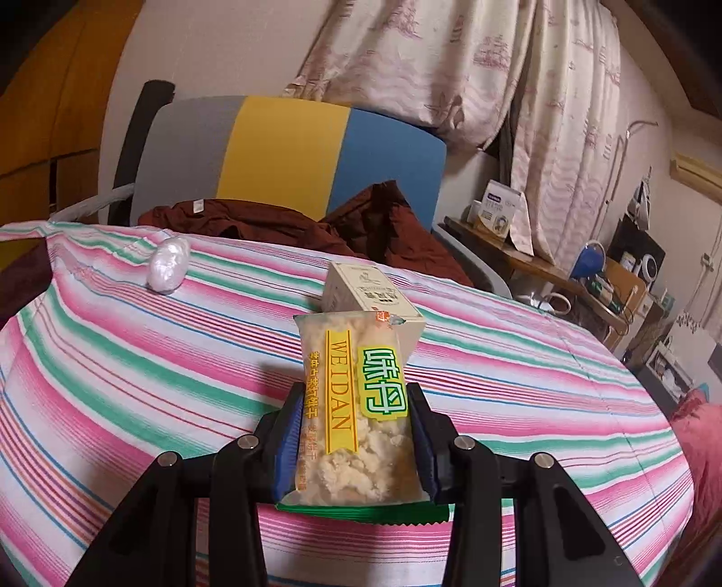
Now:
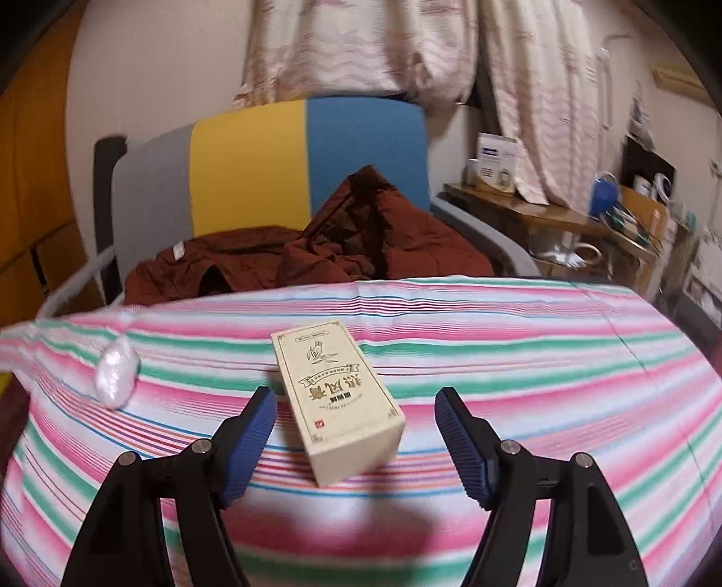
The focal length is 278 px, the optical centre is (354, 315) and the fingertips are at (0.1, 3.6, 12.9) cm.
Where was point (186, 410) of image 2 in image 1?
[233, 305]
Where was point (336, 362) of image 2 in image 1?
[381, 285]
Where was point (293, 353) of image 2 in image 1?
[350, 273]
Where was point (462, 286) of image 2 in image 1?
[451, 286]
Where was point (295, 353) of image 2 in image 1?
[350, 275]
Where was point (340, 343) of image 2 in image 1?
[380, 277]
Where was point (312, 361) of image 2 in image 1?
[363, 281]
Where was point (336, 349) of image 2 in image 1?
[379, 279]
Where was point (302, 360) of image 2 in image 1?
[356, 278]
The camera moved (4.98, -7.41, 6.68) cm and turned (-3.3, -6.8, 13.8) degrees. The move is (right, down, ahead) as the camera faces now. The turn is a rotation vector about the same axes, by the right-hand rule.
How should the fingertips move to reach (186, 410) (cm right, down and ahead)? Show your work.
In image 1: (233, 305)
Lens distortion: too large to triangulate
Estimated depth: about 17.9 cm
Right of the camera: about -13.2 cm
Down from the camera: about 7.4 cm
From the fingertips = (right, down, depth) - fingertips = (-13.2, 7.4, 17.9) - (0.1, 3.6, 12.9) = (-13.3, 3.8, 5.0) cm
Between the fingers? no
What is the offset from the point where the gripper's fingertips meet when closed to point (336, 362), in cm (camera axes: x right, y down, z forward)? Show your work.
In image 1: (381, 285)
Lens distortion: small
With the camera's turn undone = (381, 285) rotated by (3.3, 6.8, -13.8) degrees = (405, 258)
Parallax in y = 258 - 362 = -104 px
Pixels from centre = 258 - 315 = -57 px
Depth = (focal length * move down - pixels from centre * move ahead) / parallax = (278 * (-7.41) - (-57) * 6.68) / (-104) = (-2059.98 - (-380.76)) / (-104) = -1679.22 / (-104) = 16.1 cm
Right of the camera = (x - centre x) * depth / focal length = (336 - 354) * 16.1 / 278 = -1.0 cm
Down from the camera = (y - centre y) * depth / focal length = (362 - 315) * 16.1 / 278 = 2.7 cm
From the fingertips = (right, down, depth) - fingertips = (-1.0, 2.7, 16.1) - (0.1, 3.6, 12.9) = (-1.1, -0.9, 3.2) cm
Between the fingers? no
